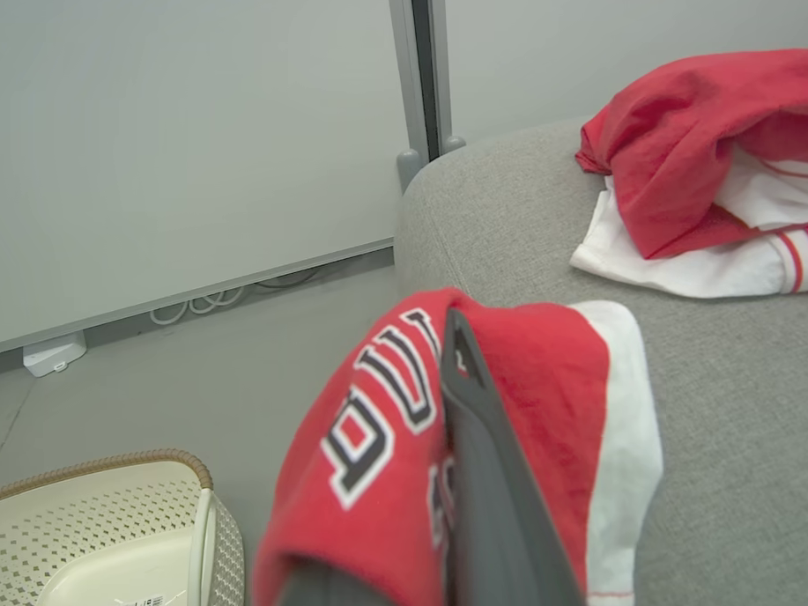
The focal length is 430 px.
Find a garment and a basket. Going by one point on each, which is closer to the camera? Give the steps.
Garment: pixel (740, 138), depth ~ 20.7 cm
Basket: pixel (101, 542), depth ~ 49.4 cm
Depths: 20.7 < 49.4
Closer: garment
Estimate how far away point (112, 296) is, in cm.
71.5
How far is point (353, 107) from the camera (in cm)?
63.9
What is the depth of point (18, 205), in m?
0.58
